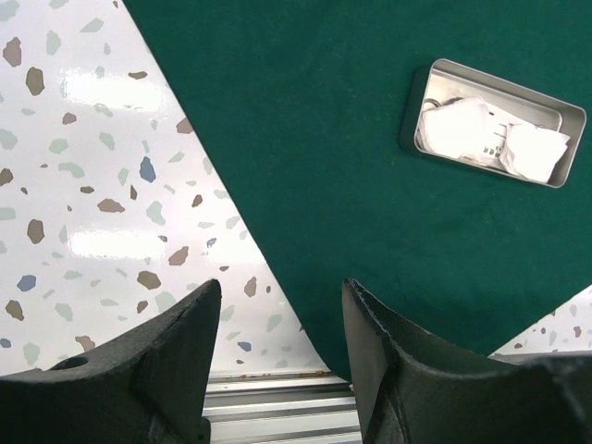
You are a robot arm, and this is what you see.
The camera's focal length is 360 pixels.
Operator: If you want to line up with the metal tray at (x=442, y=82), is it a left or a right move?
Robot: right
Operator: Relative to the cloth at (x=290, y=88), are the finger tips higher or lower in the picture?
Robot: lower
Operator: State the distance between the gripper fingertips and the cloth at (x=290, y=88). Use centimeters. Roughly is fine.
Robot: 23
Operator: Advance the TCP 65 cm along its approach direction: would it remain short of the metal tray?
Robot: no
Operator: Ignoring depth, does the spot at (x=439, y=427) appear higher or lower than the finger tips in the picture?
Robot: lower
